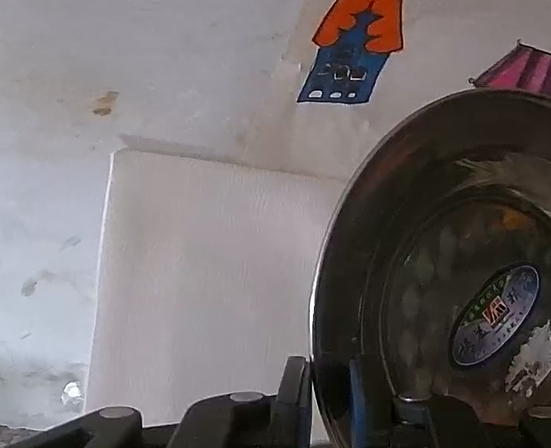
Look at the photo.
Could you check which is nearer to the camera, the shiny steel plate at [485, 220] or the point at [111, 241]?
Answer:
the shiny steel plate at [485, 220]
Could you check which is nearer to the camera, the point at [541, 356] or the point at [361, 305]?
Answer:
the point at [361, 305]
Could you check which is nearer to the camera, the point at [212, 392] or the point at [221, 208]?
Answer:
the point at [212, 392]
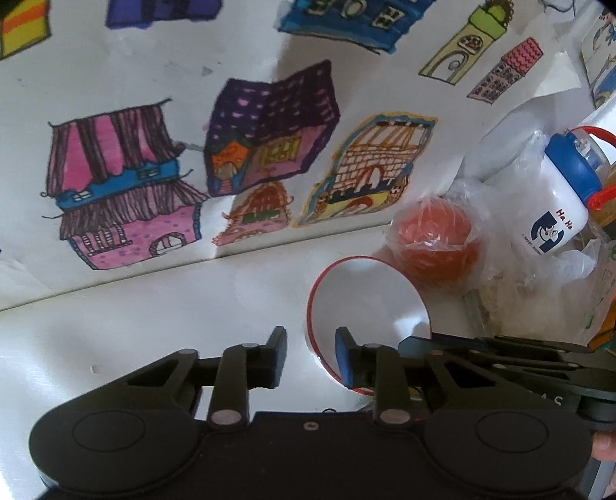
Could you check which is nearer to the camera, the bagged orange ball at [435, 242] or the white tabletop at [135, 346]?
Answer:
the white tabletop
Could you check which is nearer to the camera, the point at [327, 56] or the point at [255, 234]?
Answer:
the point at [327, 56]
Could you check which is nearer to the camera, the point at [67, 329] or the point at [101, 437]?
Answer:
the point at [101, 437]
